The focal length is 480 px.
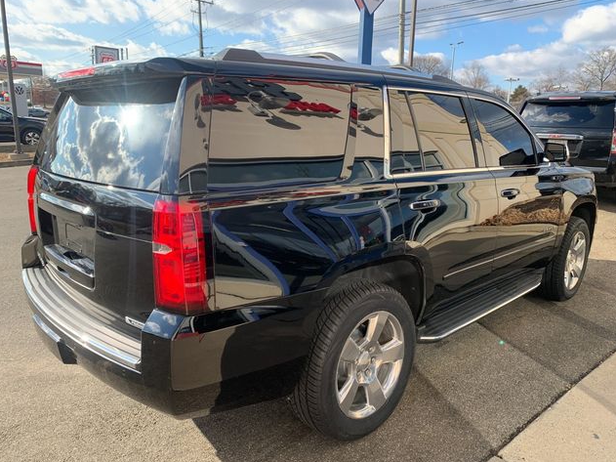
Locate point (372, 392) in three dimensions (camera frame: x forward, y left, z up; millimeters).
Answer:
(2591, -345, -862)

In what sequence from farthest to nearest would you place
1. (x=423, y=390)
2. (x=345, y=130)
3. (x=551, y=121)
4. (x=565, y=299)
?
(x=551, y=121)
(x=565, y=299)
(x=423, y=390)
(x=345, y=130)

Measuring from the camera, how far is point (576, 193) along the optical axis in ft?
14.0

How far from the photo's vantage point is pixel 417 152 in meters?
2.83

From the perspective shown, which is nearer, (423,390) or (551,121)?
(423,390)

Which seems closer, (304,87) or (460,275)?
(304,87)

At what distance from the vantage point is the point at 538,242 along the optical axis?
3.93 m

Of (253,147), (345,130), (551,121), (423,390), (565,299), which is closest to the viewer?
(253,147)

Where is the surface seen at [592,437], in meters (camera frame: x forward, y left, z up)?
(2.61, -1.53, -1.11)

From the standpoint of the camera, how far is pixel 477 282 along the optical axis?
344cm

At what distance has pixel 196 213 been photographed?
73.3 inches

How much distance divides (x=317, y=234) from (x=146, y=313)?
805 millimetres

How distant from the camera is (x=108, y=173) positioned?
2.21 m

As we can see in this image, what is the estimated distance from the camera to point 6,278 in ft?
15.5

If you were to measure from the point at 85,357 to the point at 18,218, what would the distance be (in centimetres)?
618

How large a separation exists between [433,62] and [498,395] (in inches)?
2454

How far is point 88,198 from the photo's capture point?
225 cm

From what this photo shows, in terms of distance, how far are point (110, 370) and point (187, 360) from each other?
0.44 meters

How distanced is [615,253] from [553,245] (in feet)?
8.70

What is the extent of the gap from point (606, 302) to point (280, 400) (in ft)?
11.2

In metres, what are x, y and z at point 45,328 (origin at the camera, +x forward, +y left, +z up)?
(2.52, 1.36, -0.51)

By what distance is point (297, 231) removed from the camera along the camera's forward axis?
212 cm

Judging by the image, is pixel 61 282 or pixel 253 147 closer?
pixel 253 147
